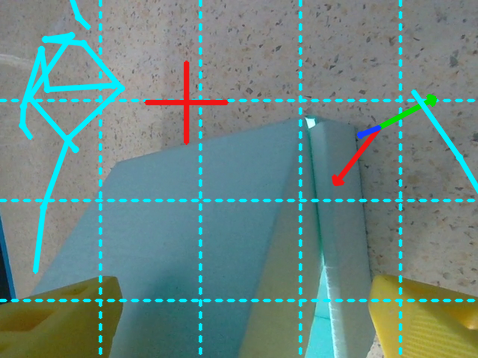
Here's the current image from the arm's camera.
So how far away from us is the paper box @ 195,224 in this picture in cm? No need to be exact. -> 11 centimeters
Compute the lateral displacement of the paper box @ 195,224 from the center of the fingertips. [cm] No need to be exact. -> 2 centimeters to the left
